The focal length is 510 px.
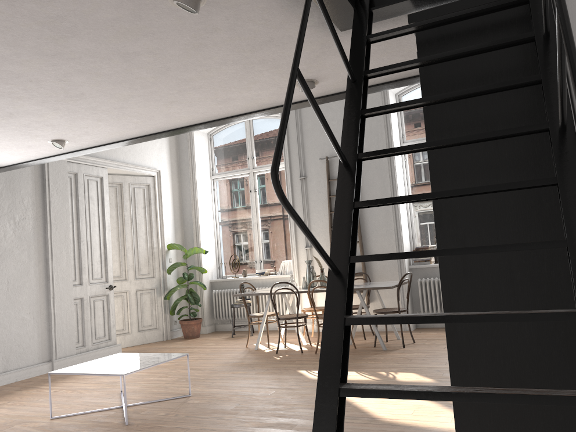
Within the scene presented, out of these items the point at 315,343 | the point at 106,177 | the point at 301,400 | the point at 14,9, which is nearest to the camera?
the point at 14,9

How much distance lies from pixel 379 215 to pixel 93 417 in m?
5.02

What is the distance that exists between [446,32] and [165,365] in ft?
17.4

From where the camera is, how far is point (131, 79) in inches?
135

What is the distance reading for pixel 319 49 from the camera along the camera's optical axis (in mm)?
3167

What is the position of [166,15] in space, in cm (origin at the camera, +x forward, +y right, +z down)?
(260, -61, -101)

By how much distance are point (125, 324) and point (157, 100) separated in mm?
5394

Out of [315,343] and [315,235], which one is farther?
[315,235]

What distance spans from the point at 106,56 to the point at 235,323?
6.84 m

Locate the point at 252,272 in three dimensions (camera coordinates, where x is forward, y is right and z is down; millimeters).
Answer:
(9413, -653, 1036)

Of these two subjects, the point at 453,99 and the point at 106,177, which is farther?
the point at 106,177

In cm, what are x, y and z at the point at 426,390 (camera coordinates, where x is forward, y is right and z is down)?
(159, 43, 54)

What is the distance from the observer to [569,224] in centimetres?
165

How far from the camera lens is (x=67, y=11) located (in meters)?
2.48

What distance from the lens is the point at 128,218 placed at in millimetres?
8513

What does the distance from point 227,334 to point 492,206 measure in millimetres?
7012

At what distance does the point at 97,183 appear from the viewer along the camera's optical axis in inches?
305

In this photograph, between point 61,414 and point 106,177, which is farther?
point 106,177

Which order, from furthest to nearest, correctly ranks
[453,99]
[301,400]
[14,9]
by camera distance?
[301,400] > [14,9] > [453,99]

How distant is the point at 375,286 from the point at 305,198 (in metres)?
2.55

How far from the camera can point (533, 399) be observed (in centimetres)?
145

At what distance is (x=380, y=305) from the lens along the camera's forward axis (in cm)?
787

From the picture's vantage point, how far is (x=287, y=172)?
28.3 feet
